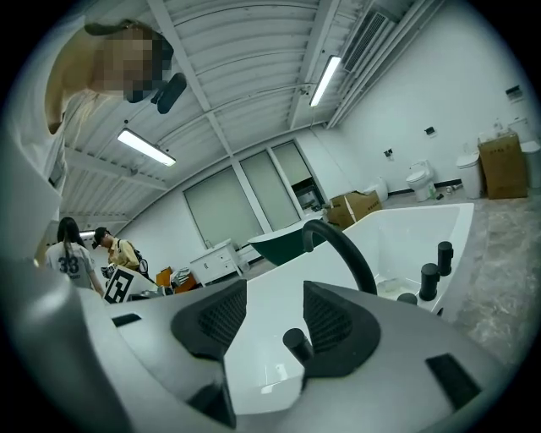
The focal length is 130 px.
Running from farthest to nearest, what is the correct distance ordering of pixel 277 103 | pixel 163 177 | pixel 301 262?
1. pixel 163 177
2. pixel 277 103
3. pixel 301 262

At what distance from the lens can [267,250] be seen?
187.3 centimetres

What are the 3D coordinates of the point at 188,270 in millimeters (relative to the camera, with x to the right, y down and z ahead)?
(-2181, 1403, 2810)

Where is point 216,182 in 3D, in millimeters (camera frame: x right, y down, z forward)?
(-1496, -918, 3222)

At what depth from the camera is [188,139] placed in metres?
2.01

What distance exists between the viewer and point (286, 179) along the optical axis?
321.7cm

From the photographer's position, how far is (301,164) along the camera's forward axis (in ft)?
11.21

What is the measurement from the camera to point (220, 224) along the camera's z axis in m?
3.24

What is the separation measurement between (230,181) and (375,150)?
391.0 cm

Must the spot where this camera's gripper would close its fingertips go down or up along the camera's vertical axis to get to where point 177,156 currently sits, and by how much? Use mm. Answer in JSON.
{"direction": "up", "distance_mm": 1357}

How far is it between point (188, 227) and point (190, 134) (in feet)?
7.59

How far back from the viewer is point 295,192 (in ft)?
11.51

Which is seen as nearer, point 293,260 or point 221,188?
point 293,260

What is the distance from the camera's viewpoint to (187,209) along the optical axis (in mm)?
3098

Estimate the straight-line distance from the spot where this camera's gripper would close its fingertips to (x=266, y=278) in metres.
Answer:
0.79

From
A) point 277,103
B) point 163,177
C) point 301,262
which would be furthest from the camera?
point 163,177

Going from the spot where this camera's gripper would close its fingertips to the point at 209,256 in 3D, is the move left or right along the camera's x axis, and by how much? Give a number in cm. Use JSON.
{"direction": "left", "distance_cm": 137.6}

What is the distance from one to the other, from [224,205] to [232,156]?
1328 millimetres

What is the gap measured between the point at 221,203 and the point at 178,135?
1.87m

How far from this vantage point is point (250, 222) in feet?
10.79

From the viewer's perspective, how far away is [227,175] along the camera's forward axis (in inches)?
127.53

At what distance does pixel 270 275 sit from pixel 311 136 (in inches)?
151.50

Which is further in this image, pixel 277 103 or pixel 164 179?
pixel 164 179

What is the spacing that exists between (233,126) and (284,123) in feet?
4.65

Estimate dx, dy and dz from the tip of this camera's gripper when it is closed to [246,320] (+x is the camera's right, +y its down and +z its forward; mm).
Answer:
(-175, 687, 635)

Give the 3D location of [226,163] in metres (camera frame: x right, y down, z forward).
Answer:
(-1.218, -1.417, 3.183)

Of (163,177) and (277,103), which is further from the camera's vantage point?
(163,177)
